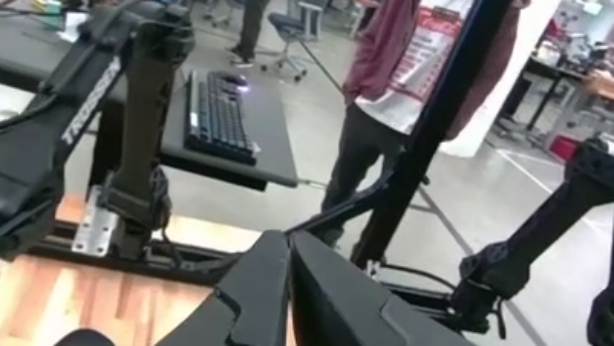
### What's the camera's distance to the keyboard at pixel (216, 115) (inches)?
47.9 in.

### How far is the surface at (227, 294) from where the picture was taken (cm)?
7.3 cm.

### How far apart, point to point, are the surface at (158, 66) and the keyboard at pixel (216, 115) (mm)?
708 mm.

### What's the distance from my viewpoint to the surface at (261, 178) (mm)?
1100 mm.

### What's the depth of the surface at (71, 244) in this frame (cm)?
76.8 cm.

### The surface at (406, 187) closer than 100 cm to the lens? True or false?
True.

